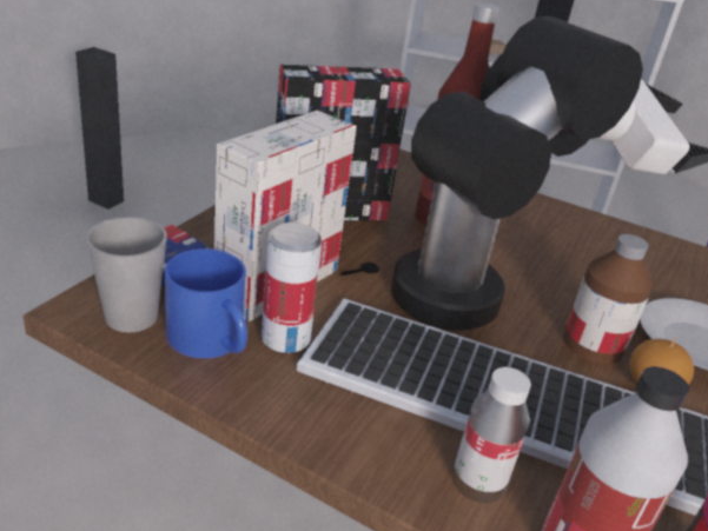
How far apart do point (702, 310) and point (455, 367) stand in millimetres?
364

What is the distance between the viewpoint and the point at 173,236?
869mm

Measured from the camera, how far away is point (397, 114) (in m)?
0.941

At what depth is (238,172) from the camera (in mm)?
710

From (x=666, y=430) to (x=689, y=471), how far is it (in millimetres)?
211

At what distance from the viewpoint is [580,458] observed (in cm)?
53.0

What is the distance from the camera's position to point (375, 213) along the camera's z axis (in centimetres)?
101.8

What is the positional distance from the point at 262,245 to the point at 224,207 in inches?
2.20

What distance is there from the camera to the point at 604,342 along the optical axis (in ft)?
2.611

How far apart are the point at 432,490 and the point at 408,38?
1.504 metres

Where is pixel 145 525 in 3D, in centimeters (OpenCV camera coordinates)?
(-40.5, 50.6, 136.8)

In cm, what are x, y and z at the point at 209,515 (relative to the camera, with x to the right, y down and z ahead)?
(-28.9, 49.7, 140.9)

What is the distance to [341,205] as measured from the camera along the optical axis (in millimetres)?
844

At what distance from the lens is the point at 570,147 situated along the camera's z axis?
2.839ft

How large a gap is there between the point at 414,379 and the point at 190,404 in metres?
0.222

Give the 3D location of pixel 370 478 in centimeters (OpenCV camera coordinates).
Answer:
(1.4, 18.7, 62.9)

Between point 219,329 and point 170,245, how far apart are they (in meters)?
0.181

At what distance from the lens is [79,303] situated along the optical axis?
0.781 m
